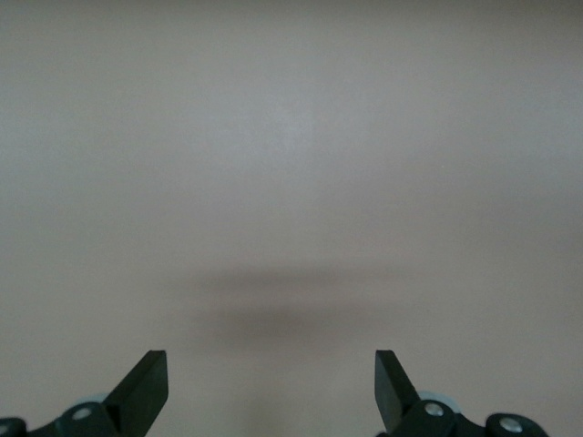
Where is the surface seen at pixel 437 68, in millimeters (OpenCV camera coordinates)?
(241, -258, 589)

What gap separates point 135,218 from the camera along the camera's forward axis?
0.61 meters

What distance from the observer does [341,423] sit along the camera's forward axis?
65.2 cm

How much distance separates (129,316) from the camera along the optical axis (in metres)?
0.63

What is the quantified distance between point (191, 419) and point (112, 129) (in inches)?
21.19

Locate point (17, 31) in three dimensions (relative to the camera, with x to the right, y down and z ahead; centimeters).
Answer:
(-45.4, -31.4, 57.7)

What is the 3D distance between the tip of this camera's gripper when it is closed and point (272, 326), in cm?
48.5

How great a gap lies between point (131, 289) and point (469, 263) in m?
0.60

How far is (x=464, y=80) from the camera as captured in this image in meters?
0.59

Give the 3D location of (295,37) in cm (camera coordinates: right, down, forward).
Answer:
(0.2, -30.6, 58.2)

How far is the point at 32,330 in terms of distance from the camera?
0.63 meters

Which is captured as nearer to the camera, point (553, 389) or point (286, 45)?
point (286, 45)

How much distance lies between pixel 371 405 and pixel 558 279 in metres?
0.41

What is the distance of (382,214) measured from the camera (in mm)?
613

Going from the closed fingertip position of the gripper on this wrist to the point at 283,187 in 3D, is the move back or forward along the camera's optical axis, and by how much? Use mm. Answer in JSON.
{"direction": "forward", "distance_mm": 443}

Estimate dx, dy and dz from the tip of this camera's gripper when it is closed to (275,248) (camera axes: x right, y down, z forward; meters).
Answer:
(-0.022, -0.016, 0.453)

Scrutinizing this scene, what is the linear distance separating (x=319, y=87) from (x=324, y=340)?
440 mm

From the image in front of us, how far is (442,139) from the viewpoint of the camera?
1.971 ft

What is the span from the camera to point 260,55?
58.4cm

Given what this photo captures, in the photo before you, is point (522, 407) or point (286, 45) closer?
point (286, 45)

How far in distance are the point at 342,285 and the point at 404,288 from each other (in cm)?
11.1

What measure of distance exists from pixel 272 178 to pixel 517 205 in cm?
43.1

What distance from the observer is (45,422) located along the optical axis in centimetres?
64.5

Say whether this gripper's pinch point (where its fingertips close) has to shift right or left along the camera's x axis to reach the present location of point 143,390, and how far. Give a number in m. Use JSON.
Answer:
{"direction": "left", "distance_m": 0.045}

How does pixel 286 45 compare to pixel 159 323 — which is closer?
pixel 286 45
